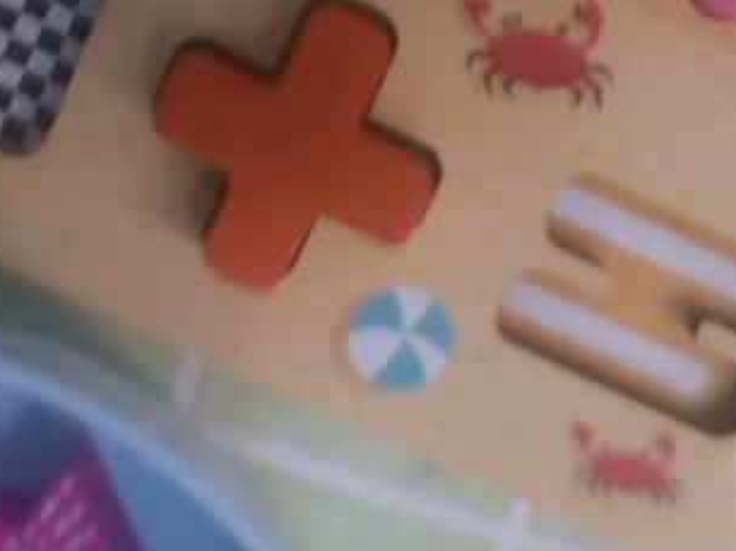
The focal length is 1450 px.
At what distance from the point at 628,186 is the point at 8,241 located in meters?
0.083

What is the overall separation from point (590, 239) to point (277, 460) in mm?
53

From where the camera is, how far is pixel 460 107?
0.624ft

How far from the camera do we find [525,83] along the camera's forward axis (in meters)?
0.189

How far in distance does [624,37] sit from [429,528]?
0.236ft

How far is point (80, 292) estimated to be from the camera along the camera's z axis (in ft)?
0.646

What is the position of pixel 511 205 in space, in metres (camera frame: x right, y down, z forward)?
(0.019, -0.009, 0.193)

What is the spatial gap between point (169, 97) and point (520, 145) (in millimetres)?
46

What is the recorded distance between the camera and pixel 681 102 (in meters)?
0.189

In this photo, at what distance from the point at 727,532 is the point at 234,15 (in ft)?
0.320

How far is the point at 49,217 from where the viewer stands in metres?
0.195

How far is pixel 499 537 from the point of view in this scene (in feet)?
0.666

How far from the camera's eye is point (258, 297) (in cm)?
19.6

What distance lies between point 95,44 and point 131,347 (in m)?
0.042

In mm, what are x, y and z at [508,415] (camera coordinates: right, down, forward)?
(19, 19, 199)

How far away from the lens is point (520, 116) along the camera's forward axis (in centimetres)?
19.0

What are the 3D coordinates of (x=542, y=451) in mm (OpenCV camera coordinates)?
(24, 24, 200)

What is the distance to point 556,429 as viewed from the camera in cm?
19.9
